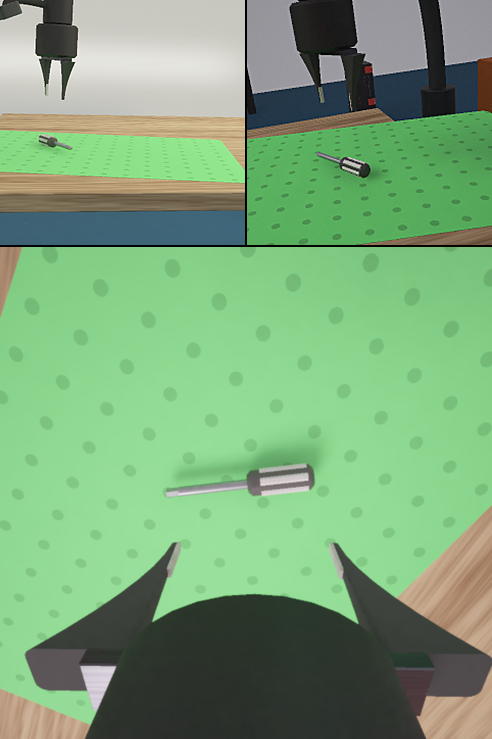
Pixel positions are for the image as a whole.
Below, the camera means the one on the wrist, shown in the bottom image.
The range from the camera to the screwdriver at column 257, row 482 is 241 millimetres.
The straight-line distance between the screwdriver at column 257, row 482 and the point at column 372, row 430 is 94 millimetres.
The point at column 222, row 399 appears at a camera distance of 239 millimetres.
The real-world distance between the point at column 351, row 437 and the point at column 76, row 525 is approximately 237 millimetres.
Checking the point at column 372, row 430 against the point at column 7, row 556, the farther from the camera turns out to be the point at column 7, row 556.
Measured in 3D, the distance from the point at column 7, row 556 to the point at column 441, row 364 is 383 millimetres.
